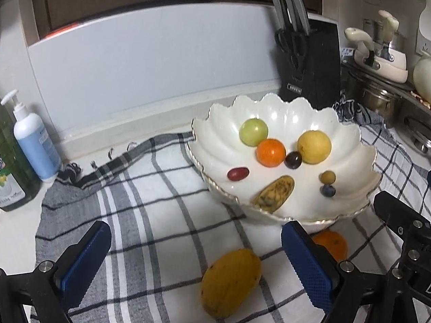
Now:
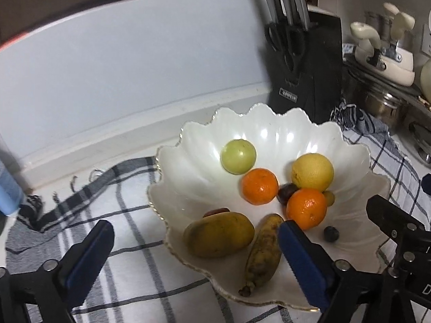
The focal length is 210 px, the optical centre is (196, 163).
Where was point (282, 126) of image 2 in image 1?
[289, 110]
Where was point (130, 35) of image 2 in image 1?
[169, 34]
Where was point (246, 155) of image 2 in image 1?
[260, 129]
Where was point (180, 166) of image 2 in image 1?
[209, 135]
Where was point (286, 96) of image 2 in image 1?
[292, 90]
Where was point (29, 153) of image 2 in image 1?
[71, 127]
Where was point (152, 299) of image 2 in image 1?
[184, 236]
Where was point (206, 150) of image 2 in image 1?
[228, 127]
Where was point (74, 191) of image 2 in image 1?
[112, 159]
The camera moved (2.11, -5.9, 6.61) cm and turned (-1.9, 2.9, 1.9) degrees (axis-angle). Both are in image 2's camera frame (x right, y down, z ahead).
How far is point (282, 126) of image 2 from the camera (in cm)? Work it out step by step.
In image 1: (289, 110)
Lens distortion: too large to triangulate
Depth by eye ≈ 30.3 cm
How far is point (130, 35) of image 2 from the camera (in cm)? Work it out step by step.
In image 1: (169, 34)
Lens distortion: too large to triangulate
Depth by eye ≈ 25.4 cm
